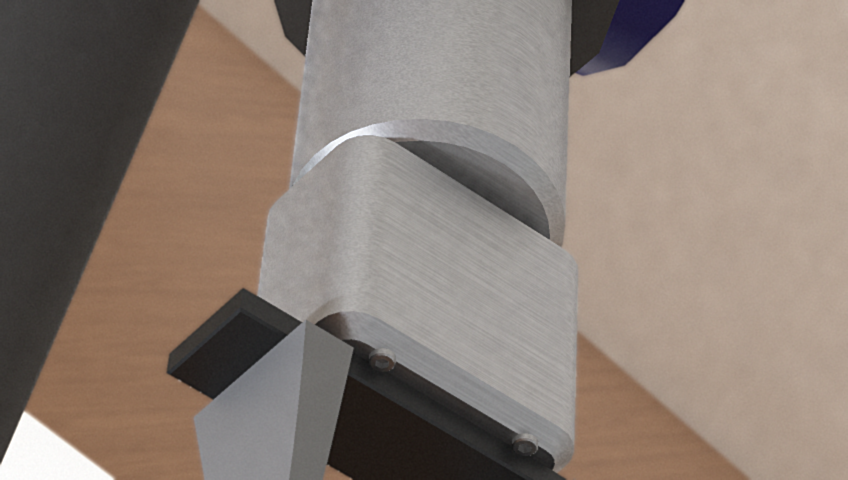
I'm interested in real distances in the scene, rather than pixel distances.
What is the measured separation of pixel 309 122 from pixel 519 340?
0.07 meters

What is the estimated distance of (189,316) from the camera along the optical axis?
4.18m

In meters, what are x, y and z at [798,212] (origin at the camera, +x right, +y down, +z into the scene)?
(0.570, -0.042, 4.642)

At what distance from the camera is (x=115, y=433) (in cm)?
365.2

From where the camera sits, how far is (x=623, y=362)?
4.88m

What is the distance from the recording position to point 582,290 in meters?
4.98

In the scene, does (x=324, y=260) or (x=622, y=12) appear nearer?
(x=324, y=260)

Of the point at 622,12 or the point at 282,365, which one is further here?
the point at 622,12

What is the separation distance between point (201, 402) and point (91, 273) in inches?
14.55

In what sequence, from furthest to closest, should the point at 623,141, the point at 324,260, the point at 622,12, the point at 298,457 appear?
the point at 623,141 → the point at 622,12 → the point at 324,260 → the point at 298,457

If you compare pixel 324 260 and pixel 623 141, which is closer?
pixel 324 260

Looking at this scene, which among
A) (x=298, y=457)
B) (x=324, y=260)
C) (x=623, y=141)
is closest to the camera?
(x=298, y=457)

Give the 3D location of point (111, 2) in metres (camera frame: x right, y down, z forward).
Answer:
(-0.089, -0.068, 0.873)

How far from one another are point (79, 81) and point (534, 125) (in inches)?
11.79

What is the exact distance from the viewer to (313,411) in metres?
0.53

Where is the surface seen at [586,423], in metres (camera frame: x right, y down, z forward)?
(0.241, 0.272, 4.519)

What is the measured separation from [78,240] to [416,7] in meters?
0.31

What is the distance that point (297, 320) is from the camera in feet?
1.80

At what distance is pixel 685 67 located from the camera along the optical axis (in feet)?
16.04

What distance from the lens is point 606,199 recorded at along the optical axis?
4.98 m

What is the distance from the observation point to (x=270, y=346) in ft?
1.79

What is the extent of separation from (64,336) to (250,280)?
0.60 metres

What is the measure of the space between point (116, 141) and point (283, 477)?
38.5cm
